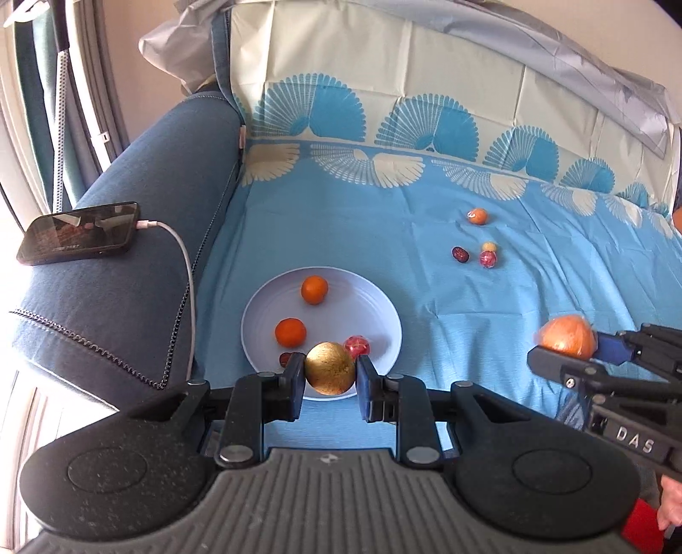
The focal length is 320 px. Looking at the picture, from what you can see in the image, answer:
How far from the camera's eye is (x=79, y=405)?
0.23 metres

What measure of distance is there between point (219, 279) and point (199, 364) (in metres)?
0.14

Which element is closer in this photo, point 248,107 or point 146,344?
point 146,344

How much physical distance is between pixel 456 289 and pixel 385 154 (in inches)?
16.11

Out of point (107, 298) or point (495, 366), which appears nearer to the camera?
point (107, 298)

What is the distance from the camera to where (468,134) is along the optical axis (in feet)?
2.28

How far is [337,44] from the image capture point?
55.5cm

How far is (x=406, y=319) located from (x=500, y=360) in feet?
0.50

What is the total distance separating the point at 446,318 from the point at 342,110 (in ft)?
1.71

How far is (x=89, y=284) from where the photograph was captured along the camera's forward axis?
9.62 inches

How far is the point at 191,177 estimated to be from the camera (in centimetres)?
43.2

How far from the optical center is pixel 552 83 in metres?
0.57

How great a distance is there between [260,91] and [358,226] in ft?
1.27

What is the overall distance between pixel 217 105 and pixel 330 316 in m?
0.53

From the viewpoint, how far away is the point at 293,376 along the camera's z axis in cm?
11.3

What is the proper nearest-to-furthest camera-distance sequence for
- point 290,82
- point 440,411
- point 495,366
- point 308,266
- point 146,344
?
point 440,411, point 146,344, point 495,366, point 308,266, point 290,82

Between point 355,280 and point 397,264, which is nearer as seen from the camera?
point 355,280

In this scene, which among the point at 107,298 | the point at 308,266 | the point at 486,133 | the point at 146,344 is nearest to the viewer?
the point at 107,298

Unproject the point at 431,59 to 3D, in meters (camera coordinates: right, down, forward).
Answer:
(0.230, -0.524, 0.577)

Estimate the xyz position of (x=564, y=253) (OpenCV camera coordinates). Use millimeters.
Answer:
(514, -70, 561)

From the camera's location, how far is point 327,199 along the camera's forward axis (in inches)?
24.01

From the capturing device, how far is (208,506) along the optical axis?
1.68 inches

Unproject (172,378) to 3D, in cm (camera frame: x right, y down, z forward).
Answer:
(-17.3, 10.1, 30.3)
